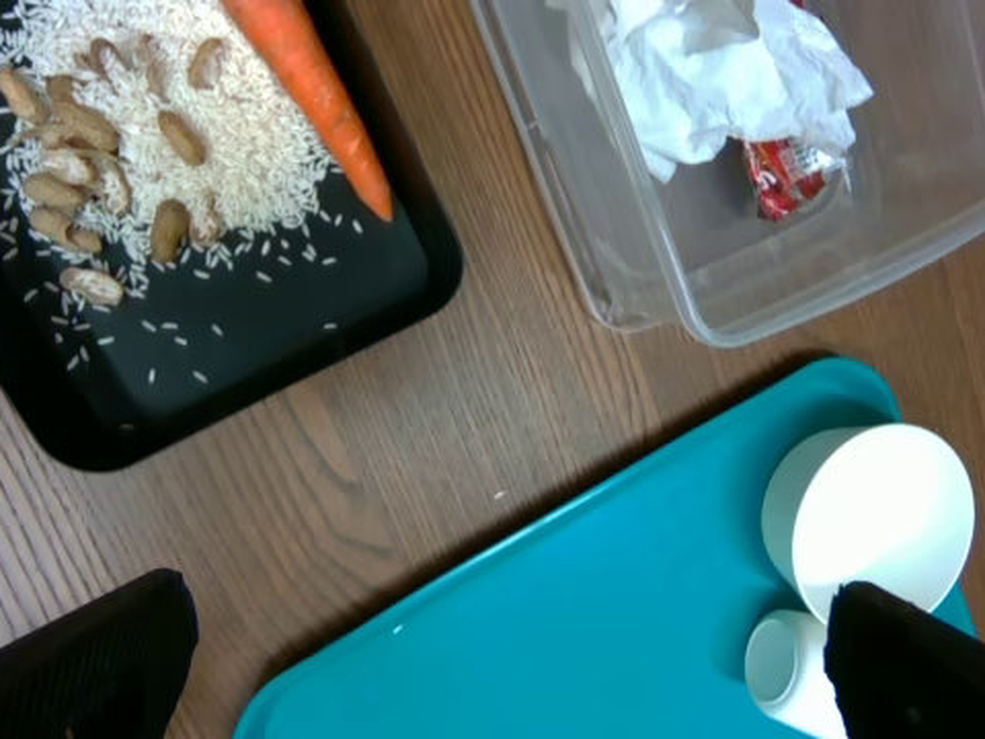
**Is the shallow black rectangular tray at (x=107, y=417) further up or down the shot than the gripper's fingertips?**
up

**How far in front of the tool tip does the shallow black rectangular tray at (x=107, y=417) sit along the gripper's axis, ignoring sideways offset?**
18.7 centimetres

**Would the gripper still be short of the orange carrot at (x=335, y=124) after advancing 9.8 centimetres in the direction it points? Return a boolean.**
true

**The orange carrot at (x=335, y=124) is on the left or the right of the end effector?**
left

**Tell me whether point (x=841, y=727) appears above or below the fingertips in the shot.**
below

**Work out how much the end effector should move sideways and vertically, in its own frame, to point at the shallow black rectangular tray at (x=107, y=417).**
left 18.2 centimetres, then down 7.8 centimetres

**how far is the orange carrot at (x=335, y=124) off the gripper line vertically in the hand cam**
up 4.1 centimetres

